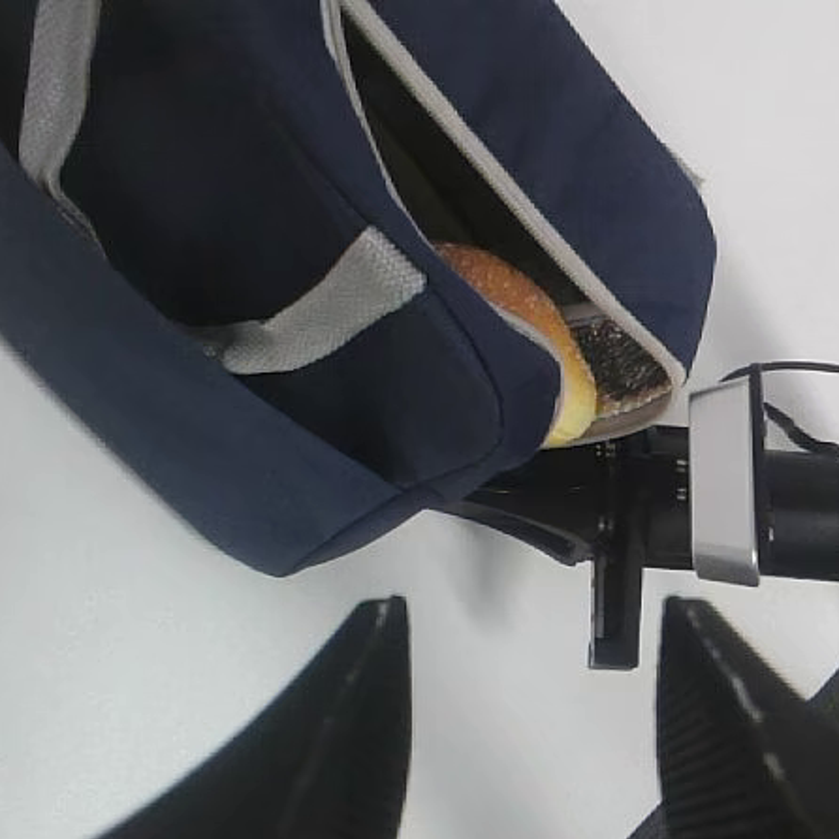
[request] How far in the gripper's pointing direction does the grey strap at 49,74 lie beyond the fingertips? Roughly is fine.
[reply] 7 inches
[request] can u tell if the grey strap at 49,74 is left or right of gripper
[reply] left
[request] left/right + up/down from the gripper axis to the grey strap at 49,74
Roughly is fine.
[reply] left by 5 inches, up by 3 inches
